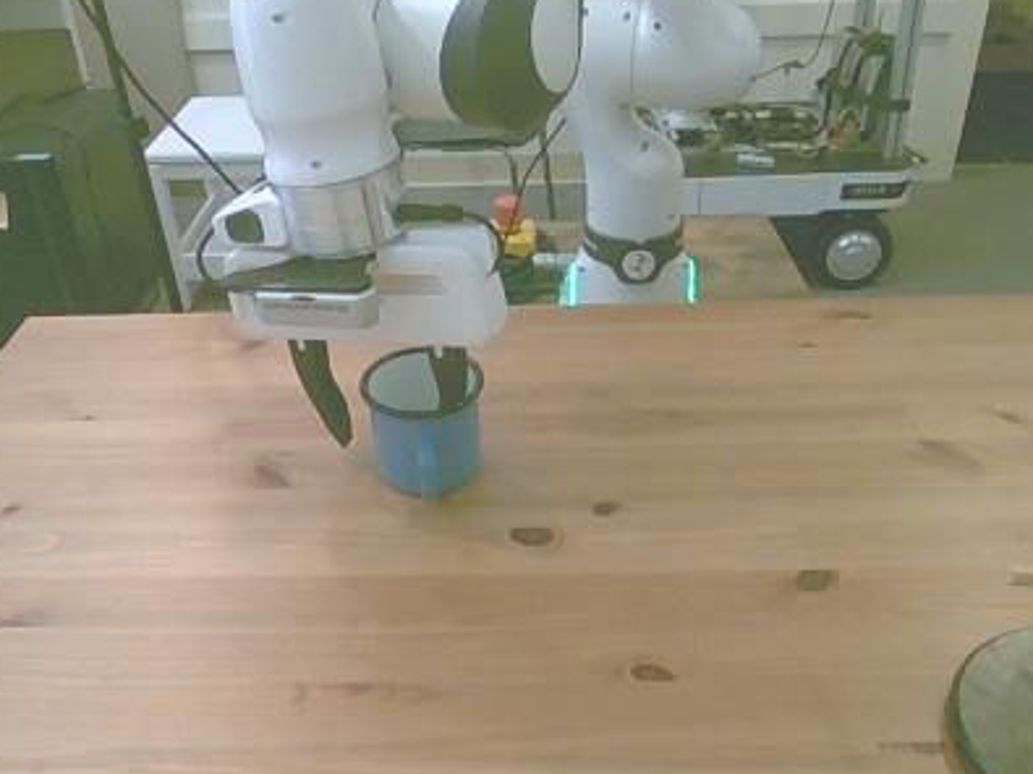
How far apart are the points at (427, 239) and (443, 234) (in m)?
0.011
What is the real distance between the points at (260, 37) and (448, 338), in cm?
22.2
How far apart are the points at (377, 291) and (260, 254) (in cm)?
8.4
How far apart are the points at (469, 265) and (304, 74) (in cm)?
15.3
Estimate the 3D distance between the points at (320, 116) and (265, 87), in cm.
3.6
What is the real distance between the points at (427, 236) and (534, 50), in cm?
13.3
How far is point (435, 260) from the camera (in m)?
0.659
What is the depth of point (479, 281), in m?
0.662
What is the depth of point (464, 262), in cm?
65.4
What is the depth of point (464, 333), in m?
0.682
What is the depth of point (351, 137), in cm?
62.4
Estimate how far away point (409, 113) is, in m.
0.682
